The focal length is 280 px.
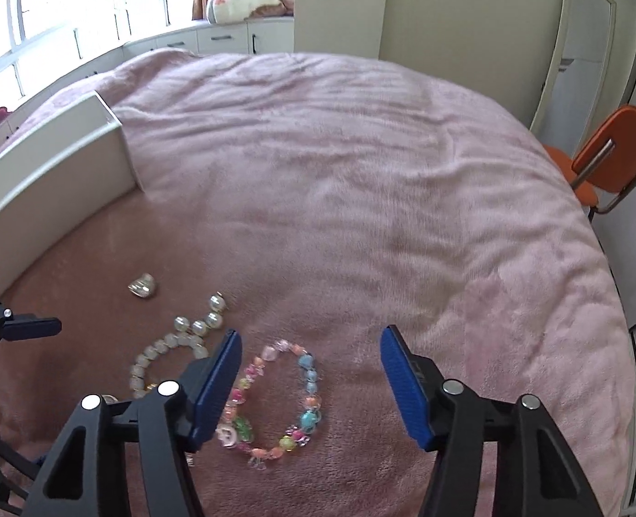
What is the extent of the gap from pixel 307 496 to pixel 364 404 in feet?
0.238

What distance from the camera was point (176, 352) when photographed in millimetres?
185

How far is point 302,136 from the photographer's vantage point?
1.110ft

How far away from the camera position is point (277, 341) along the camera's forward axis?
0.190 m

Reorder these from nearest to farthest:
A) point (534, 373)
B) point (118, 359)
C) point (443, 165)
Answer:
1. point (534, 373)
2. point (118, 359)
3. point (443, 165)

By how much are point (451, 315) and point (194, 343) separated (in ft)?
0.649

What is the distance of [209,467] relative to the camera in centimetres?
13.8

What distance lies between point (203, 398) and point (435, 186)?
297 mm

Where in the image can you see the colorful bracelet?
(276, 404)

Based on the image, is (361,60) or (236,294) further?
(361,60)

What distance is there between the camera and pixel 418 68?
1.018 m

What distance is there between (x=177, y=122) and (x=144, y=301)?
0.311m

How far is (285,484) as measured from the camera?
133mm

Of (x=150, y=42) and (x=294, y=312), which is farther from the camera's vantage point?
(x=150, y=42)

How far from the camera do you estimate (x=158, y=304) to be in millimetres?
204

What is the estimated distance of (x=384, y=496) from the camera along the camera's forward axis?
4.94 inches

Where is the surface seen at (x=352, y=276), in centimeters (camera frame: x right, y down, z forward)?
(2.7, 1.4, 21.9)

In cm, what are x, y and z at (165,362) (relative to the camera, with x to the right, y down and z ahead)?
(-11.5, 7.9, 18.0)
